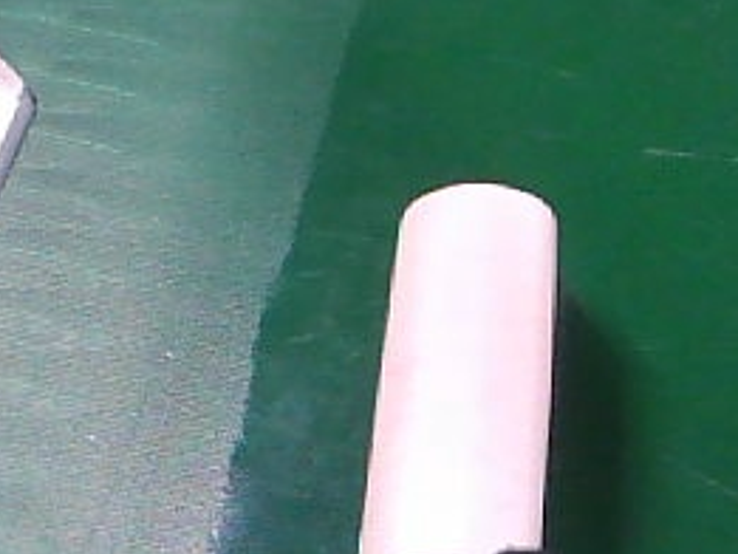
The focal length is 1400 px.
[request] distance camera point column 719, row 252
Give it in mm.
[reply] 381
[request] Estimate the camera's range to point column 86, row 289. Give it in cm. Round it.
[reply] 40
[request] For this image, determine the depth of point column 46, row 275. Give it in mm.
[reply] 405
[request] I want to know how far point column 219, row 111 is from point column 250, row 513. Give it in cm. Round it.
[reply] 13
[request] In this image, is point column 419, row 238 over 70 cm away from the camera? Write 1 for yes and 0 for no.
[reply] 0
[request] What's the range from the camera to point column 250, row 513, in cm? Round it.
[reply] 36
